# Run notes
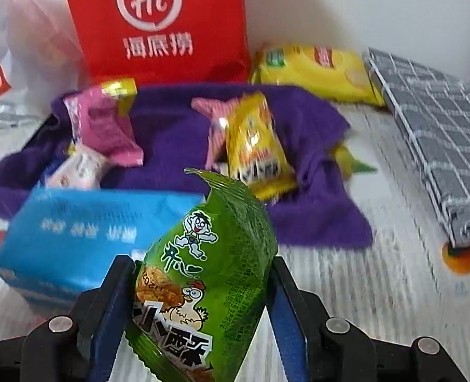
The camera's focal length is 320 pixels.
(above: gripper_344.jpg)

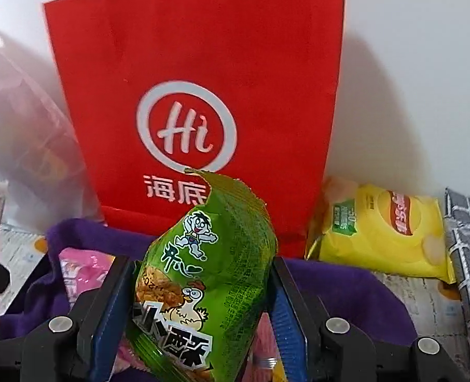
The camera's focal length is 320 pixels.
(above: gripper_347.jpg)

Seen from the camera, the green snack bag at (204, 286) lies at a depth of nine centimetres.
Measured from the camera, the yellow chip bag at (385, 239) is thirty-one centimetres away.
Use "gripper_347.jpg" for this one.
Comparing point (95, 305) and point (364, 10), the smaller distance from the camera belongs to point (95, 305).
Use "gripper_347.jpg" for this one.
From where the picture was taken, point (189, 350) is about nine centimetres away.
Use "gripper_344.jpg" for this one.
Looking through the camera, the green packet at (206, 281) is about nine centimetres away.
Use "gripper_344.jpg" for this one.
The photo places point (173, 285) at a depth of nine centimetres.
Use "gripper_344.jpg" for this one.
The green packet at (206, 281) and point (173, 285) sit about one centimetre from each other.
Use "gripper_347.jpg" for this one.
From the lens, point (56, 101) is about thirty-six centimetres away.
